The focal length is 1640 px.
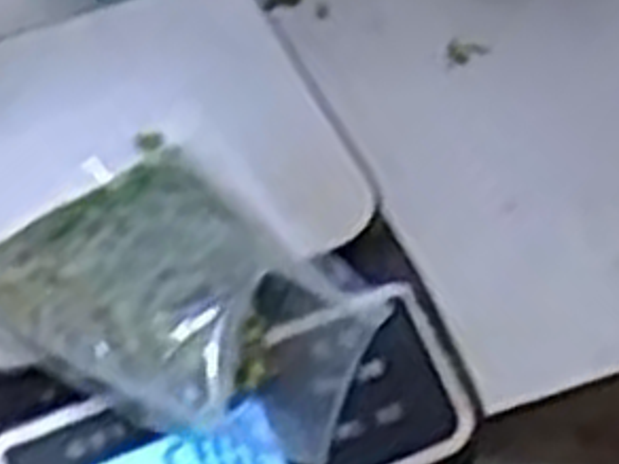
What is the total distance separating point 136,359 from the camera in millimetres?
472

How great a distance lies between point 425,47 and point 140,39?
127mm

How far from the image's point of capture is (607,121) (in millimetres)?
635

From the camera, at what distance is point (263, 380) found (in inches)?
19.79

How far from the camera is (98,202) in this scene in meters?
0.518

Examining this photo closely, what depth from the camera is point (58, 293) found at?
495 millimetres

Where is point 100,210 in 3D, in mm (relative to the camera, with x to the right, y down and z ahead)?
(-63, -7, 511)

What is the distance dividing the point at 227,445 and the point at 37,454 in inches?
2.26

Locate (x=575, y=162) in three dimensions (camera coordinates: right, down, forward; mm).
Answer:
(101, -26, 618)

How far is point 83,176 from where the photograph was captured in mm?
560

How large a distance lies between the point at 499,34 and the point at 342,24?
66 mm

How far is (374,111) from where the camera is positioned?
24.88 inches

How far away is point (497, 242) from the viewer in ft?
1.919

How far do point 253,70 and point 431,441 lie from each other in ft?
0.485

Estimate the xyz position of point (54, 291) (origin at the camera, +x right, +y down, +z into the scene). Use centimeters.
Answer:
(-7.4, 1.7, 49.4)

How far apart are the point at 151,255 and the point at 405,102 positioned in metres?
0.179

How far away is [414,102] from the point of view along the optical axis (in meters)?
0.638
